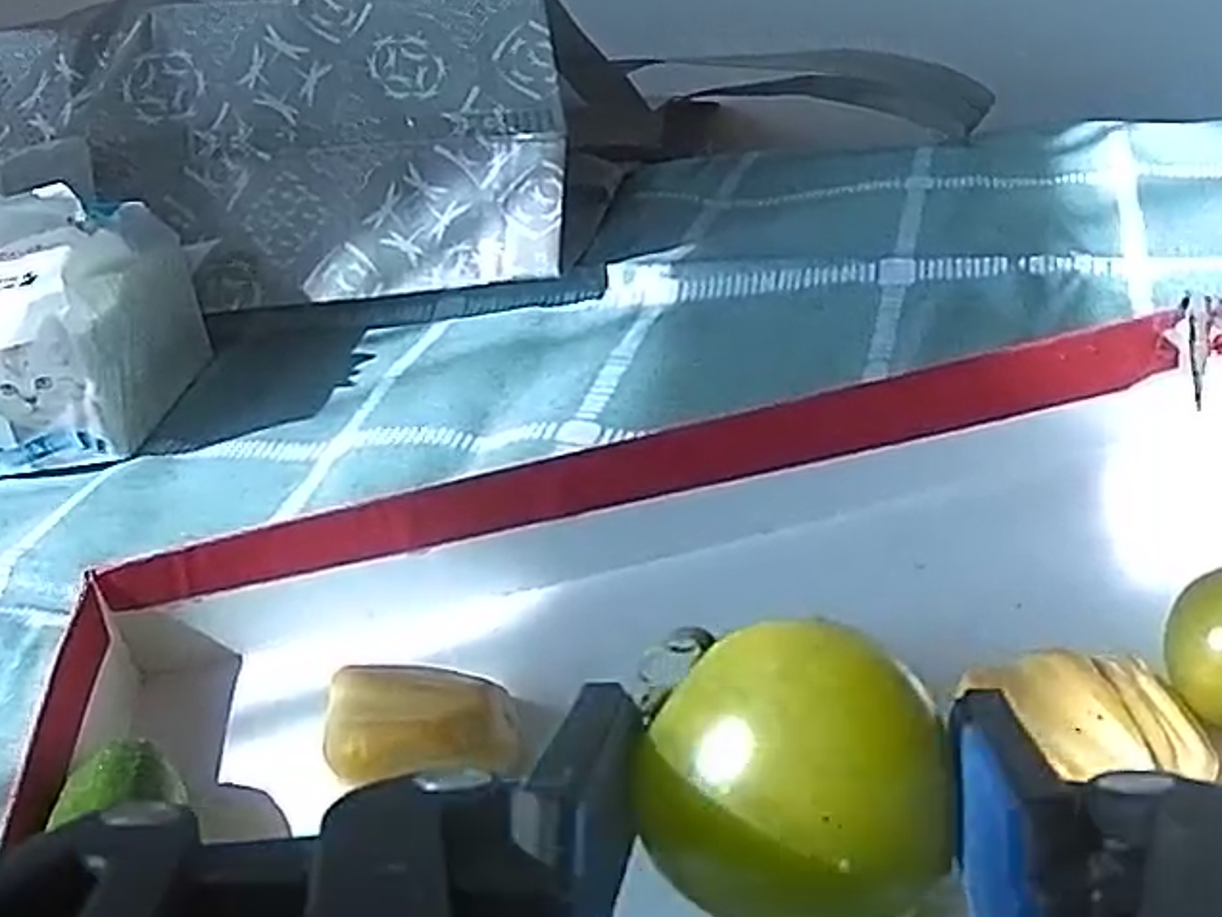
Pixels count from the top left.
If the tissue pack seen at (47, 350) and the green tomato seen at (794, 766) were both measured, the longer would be the tissue pack.
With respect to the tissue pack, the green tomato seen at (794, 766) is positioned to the right in the frame.
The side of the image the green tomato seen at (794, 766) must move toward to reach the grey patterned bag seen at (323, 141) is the left.
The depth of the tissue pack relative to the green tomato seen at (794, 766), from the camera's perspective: farther.
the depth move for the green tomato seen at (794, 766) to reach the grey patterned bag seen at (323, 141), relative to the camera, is farther
